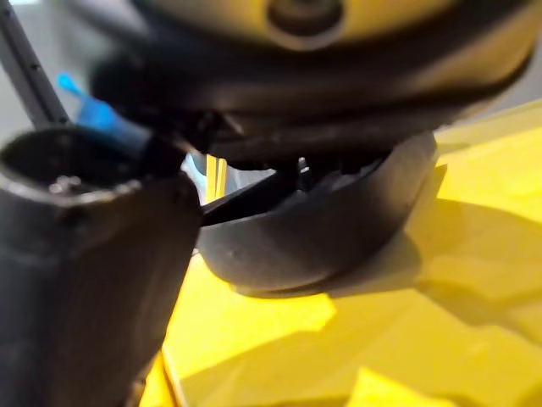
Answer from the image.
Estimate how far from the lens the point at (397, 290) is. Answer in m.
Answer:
0.112 m
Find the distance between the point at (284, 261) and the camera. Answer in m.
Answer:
0.137 m
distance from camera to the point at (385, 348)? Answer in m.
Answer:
0.073 m
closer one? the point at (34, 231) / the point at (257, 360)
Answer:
the point at (34, 231)
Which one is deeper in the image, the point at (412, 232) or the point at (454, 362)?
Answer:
the point at (412, 232)
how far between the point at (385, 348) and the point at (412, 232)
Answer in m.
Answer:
0.115 m
